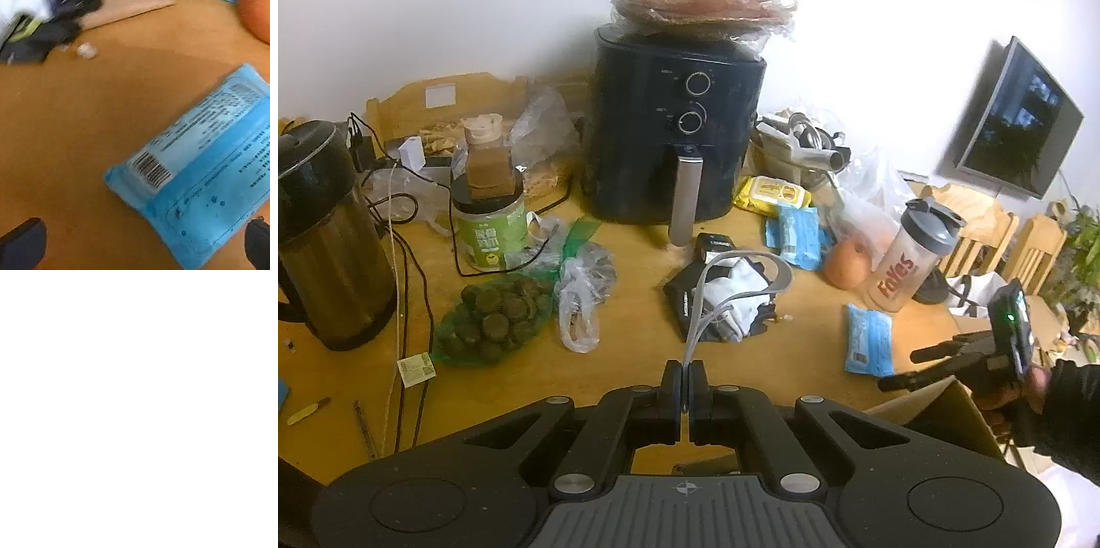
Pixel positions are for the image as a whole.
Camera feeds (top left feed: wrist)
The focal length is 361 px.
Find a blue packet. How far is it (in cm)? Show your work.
Position in the image: (219, 159)
Edge pixels: (181, 116), (263, 204)
Apparent span = sqrt((263 - 181)**2 + (204 - 116)**2) = 120 px
Real span ~ 6.9 cm
Depth = focal length * real span / apparent span = 361 * 6.9 / 120 = 20.8 cm
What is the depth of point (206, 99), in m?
0.21
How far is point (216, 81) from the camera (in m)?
0.24
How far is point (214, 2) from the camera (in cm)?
28.1
